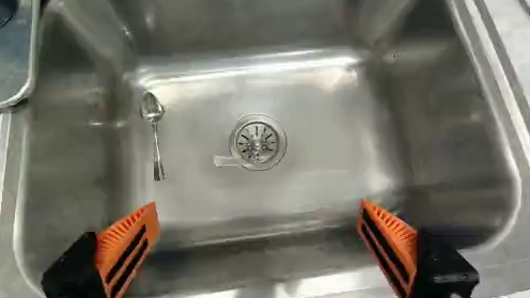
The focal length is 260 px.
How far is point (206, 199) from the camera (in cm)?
47.0
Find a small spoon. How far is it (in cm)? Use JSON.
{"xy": [157, 131], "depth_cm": 49.7}
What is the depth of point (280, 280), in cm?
25.4
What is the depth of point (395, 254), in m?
0.132
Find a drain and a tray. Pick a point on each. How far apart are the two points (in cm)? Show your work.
Drain: pixel (256, 143), depth ≈ 50.2 cm
Tray: pixel (22, 57), depth ≈ 29.5 cm
Gap in the image plane ≈ 29.1 cm
Depth gap = 50.2 - 29.5 = 20.7 cm
Straight-line distance = √(gap in the image plane² + depth gap²) = √(29.1² + 20.7²) = 35.7 cm
